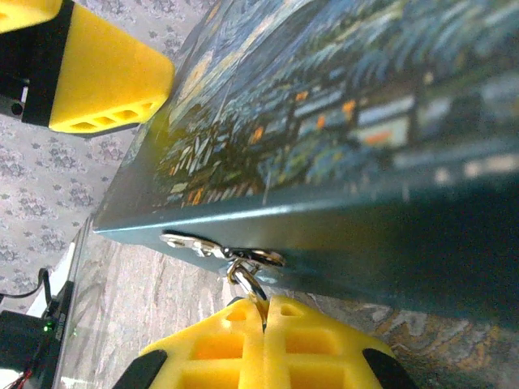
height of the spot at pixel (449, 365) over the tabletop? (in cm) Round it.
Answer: approximately 0 centimeters
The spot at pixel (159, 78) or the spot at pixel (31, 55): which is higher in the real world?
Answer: the spot at pixel (31, 55)
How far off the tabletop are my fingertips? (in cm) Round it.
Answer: approximately 3 centimeters
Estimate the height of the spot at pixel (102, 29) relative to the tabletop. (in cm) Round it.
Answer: approximately 11 centimeters
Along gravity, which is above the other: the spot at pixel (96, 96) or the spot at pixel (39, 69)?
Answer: the spot at pixel (39, 69)
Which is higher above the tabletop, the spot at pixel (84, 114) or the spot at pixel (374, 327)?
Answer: the spot at pixel (84, 114)
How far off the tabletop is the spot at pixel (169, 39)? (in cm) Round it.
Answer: approximately 4 centimeters
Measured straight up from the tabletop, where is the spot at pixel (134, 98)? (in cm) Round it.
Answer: approximately 8 centimeters
